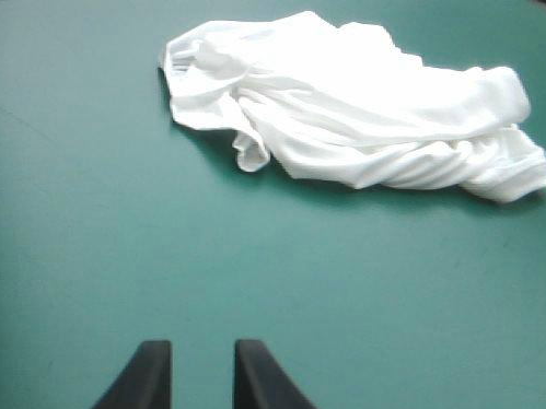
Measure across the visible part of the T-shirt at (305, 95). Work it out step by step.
True span ≈ 32.8 cm
Edge pixels: (166, 74), (519, 129)
Apparent span = √((519 - 166)² + (129 - 74)²) = 357 px
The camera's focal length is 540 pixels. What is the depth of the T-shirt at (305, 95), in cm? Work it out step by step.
Depth = focal length × true span / apparent span = 540 × 32.8 / 357 = 49.6 cm
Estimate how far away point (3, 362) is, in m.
0.296
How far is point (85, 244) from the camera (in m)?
0.367
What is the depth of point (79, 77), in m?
0.528
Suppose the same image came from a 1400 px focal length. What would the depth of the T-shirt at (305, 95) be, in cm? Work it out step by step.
Depth = focal length × true span / apparent span = 1400 × 32.8 / 357 = 128.6 cm
